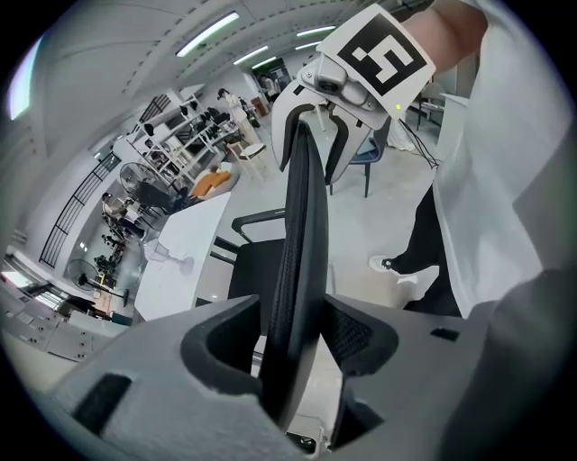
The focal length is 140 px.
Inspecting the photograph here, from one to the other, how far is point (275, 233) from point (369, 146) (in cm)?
115.4

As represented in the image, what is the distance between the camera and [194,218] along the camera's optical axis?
648 millimetres

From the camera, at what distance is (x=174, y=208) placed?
1977mm

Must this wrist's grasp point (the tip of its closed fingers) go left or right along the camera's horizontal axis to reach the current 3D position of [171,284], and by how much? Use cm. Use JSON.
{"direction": "left", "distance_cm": 50.0}

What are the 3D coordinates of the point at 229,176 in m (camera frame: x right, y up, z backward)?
(-1.006, 0.925, -2.164)

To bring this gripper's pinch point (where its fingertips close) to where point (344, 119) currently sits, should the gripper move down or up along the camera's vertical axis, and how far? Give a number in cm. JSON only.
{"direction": "up", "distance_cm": 17.3}

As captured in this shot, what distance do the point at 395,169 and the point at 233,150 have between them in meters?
2.127

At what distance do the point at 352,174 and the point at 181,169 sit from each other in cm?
284.2

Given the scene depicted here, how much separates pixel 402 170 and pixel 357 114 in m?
1.723

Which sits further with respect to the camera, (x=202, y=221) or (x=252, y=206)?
(x=252, y=206)

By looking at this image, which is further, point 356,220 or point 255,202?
point 255,202

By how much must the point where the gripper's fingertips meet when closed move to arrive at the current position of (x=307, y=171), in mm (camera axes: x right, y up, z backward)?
(10, 106, -7)

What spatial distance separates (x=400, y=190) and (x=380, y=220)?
449mm

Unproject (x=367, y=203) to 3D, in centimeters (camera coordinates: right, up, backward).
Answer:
(76.2, 25.1, -117.9)

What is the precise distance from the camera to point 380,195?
1.163m

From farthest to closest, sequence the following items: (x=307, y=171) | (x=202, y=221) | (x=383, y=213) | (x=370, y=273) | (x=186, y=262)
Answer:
(x=383, y=213)
(x=370, y=273)
(x=202, y=221)
(x=186, y=262)
(x=307, y=171)

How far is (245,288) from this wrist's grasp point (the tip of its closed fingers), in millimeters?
686

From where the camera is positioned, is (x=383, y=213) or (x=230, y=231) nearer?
(x=383, y=213)

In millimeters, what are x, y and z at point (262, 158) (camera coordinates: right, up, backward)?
(-480, 1370, -2447)

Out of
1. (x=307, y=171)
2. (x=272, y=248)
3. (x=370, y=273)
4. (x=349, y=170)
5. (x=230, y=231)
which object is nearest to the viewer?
(x=307, y=171)

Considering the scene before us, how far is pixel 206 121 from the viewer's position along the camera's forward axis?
2626 millimetres

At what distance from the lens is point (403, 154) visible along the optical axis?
1.299 meters

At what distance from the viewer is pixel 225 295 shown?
1182 millimetres

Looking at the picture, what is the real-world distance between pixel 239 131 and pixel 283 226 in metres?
2.692

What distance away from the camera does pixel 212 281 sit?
1331 mm

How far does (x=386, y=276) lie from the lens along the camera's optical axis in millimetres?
824

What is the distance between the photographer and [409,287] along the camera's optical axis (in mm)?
715
